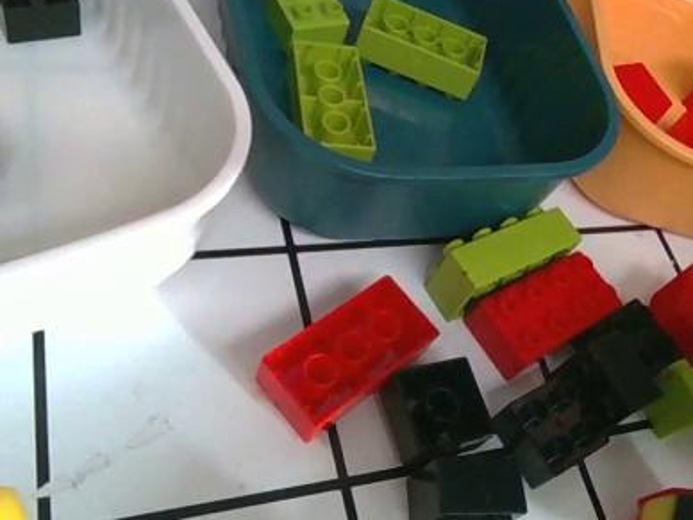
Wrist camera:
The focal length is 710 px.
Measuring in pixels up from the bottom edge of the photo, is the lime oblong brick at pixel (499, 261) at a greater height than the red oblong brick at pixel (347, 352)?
yes
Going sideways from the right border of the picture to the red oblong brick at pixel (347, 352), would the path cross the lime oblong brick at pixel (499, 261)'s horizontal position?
yes
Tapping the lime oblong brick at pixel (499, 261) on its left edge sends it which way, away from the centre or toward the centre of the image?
away from the centre
